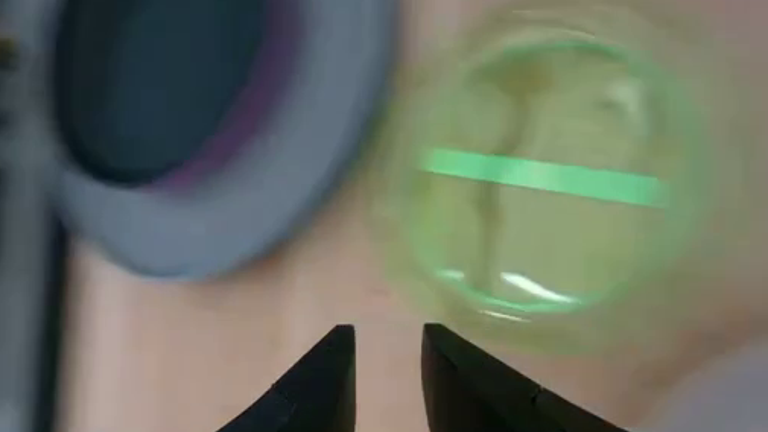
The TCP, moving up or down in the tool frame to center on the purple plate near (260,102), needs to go 0.048 metres up.
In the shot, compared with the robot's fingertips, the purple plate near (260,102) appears higher.
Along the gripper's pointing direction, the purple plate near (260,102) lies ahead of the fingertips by 0.195 metres.
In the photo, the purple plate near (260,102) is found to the left of the gripper.
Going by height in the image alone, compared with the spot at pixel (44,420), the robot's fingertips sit higher.
